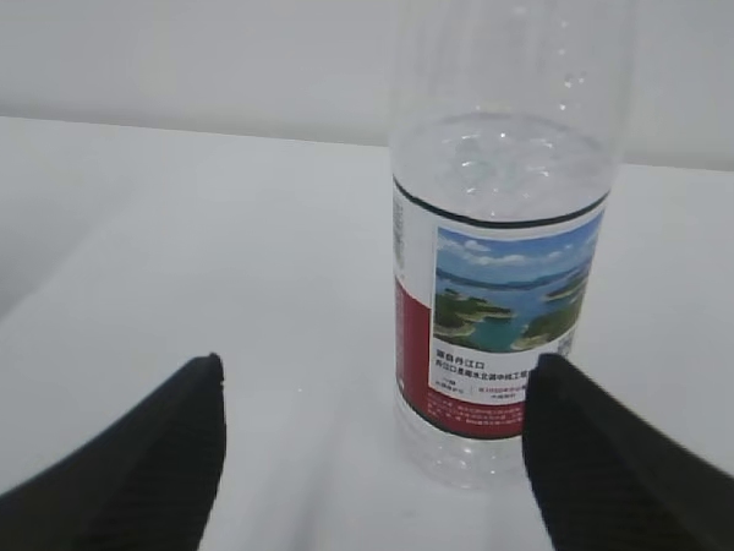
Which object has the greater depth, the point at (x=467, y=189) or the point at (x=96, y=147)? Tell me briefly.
The point at (x=96, y=147) sits farther back.

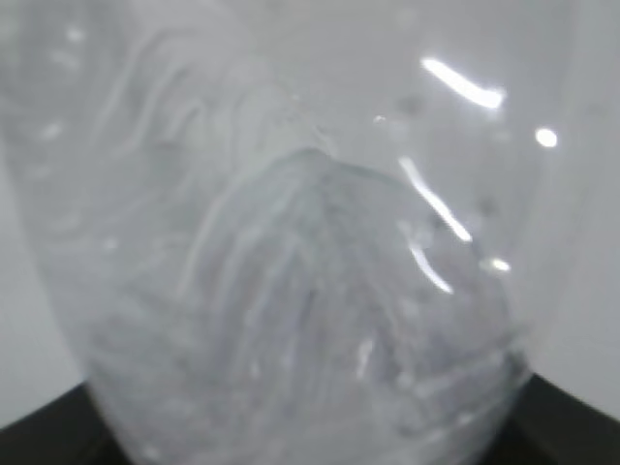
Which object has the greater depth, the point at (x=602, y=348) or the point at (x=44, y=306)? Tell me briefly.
The point at (x=602, y=348) sits farther back.

